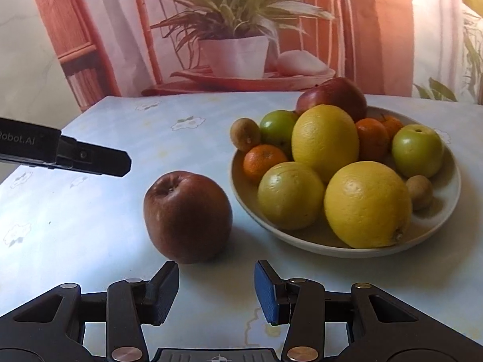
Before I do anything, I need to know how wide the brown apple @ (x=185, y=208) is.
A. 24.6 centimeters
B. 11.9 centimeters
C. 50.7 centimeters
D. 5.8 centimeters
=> D. 5.8 centimeters
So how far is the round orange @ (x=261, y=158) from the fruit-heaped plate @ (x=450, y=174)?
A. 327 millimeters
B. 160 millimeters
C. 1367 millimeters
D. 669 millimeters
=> B. 160 millimeters
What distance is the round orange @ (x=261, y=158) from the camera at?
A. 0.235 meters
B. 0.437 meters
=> A. 0.235 meters
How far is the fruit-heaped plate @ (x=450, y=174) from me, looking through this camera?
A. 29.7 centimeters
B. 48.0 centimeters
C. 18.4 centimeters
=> C. 18.4 centimeters
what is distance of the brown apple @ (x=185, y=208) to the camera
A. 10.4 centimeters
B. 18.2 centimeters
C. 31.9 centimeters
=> B. 18.2 centimeters
